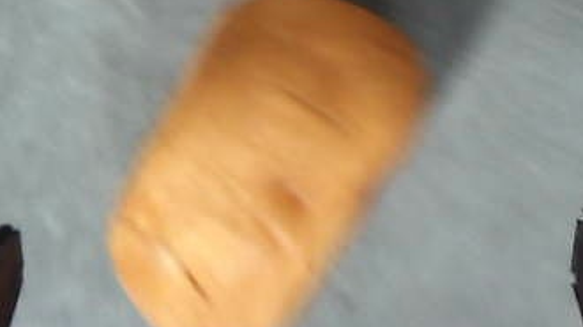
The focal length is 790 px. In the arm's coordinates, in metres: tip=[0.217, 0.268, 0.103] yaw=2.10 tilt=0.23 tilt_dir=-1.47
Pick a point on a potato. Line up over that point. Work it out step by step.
Potato: pixel (267, 165)
Where the gripper would land: (334, 172)
Offset right in the picture ~ -0.013 m
Offset up in the picture ~ 0.001 m
Picture right, in the arm's axes = (cos(yaw), sin(yaw)) = (cos(2.10), sin(2.10)) = (-0.505, 0.863)
Picture up, in the arm's axes = (-sin(yaw), cos(yaw)) = (-0.863, -0.505)
Move = offset right * picture right + offset up * picture up = -0.013 * (-0.505, 0.863) + 0.001 * (-0.863, -0.505) = (0.006, -0.012) m
Goal = tip + move = (0.217, 0.268) + (0.006, -0.012) = (0.223, 0.256) m
Distance to move = sqrt(0.006**2 + (-0.012)**2) = 0.013 m
Already lined up (within 0.02 m)? 0.013 < 0.02, so yes
